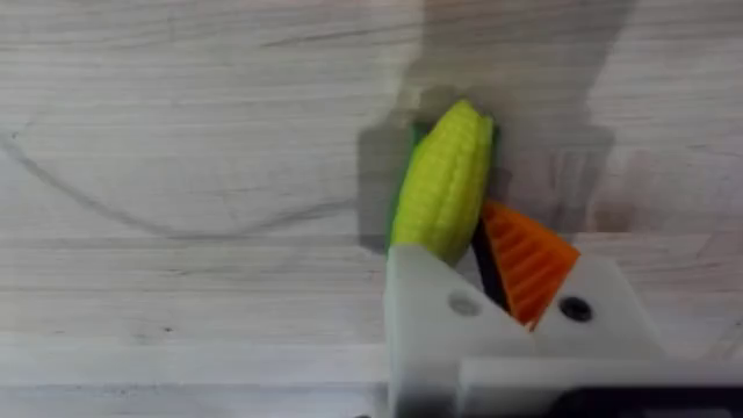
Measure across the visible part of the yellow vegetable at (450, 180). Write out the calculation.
Actual span ≈ 3.5 cm
Endpoints: (408, 167), (484, 191)
Span in the image = √((484 − 408)² + (191 − 167)²) = 80 px
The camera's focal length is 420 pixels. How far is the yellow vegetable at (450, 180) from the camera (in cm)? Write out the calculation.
Distance from the camera = focal length × actual span / span in the image = 420 × 3.5 / 80 = 18.4 cm
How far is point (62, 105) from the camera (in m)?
0.178
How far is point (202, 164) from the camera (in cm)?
19.2
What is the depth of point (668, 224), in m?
0.204
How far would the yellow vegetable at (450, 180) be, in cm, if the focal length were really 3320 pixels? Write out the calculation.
Distance from the camera = focal length × actual span / span in the image = 3320 × 3.5 / 80 = 145.2 cm
